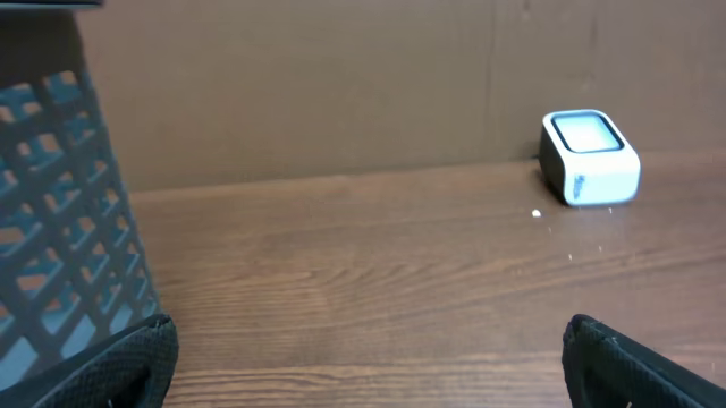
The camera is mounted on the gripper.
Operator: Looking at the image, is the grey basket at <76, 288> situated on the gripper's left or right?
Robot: Left
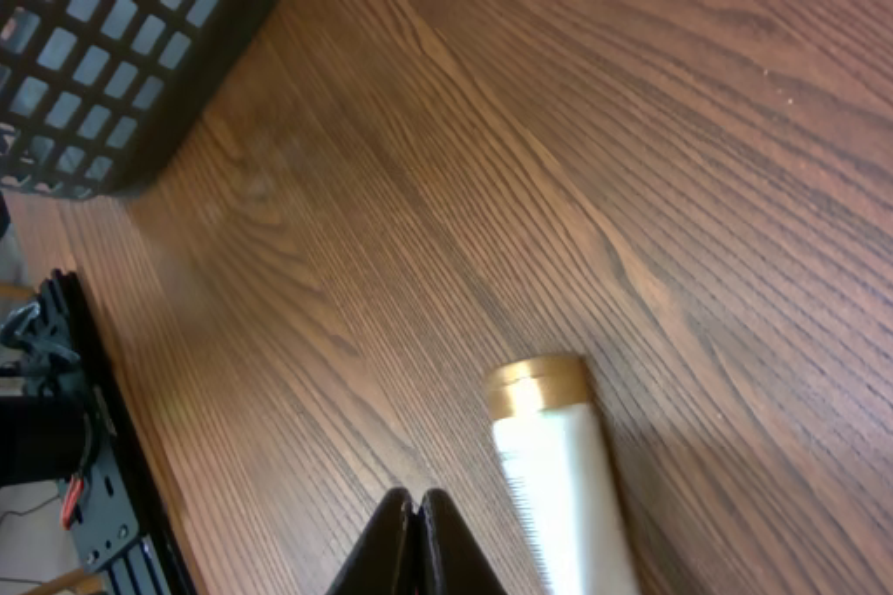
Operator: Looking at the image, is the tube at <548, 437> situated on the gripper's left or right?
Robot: Right
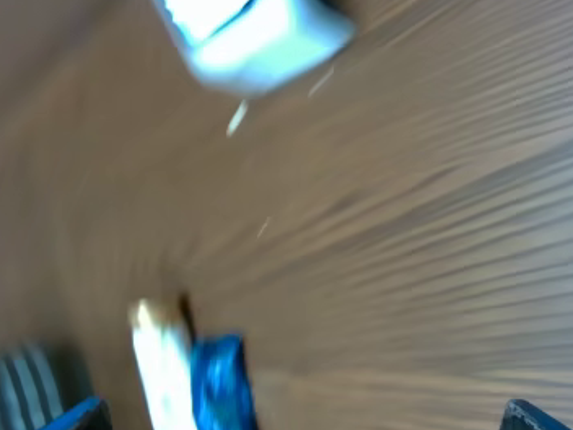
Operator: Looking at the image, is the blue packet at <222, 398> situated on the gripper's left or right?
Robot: Left
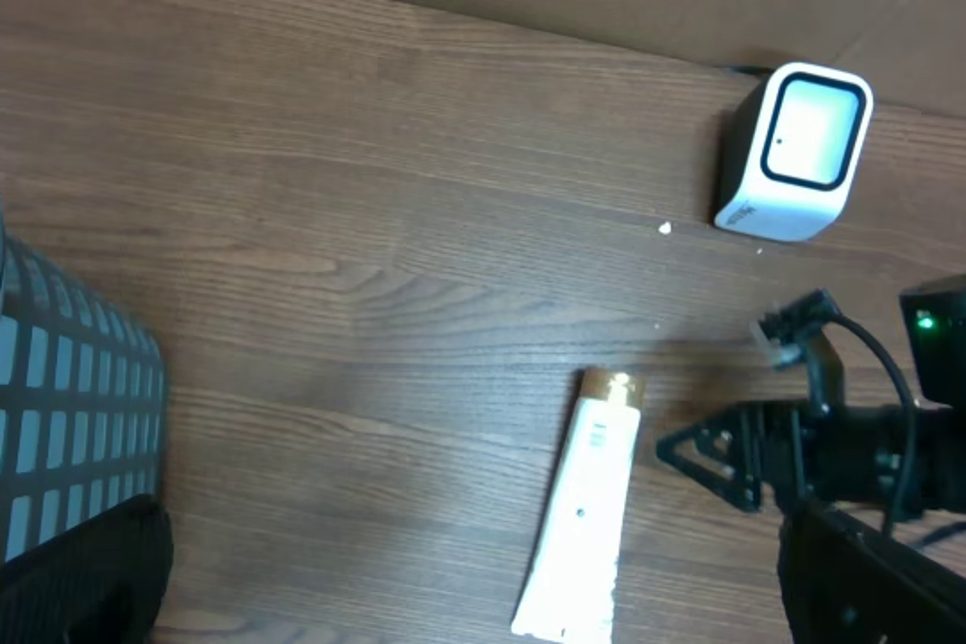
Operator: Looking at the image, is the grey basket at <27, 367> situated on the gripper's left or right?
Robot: Left
